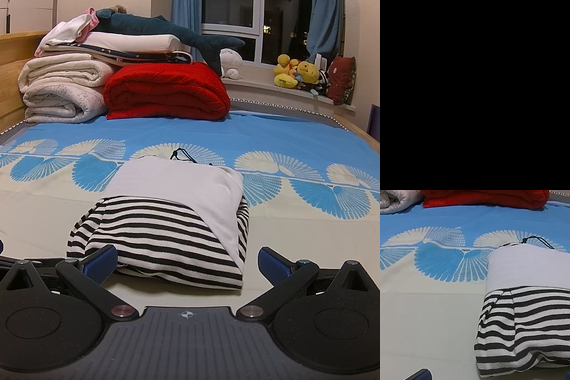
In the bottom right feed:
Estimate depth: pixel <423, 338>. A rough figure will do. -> The camera is separated from pixel <423, 338> by 33 cm.
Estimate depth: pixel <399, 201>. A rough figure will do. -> The camera is separated from pixel <399, 201> by 86 cm.
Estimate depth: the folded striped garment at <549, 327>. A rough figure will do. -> The camera is separated from the folded striped garment at <549, 327> by 24 cm.
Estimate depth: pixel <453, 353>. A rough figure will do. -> The camera is separated from pixel <453, 353> by 30 cm.
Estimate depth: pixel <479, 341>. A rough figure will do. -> The camera is separated from pixel <479, 341> by 26 cm.
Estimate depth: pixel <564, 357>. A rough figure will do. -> The camera is separated from pixel <564, 357> by 23 cm.
